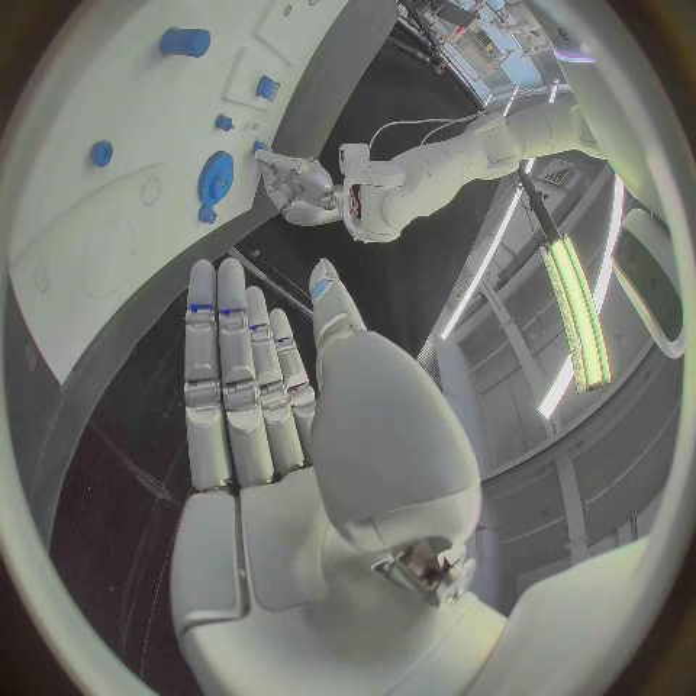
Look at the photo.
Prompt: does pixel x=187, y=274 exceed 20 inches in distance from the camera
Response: no

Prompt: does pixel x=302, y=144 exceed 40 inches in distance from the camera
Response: no

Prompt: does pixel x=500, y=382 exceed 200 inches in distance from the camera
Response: no

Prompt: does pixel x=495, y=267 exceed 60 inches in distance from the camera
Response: yes

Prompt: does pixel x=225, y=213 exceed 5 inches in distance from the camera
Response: yes

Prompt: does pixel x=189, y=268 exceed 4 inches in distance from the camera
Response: yes

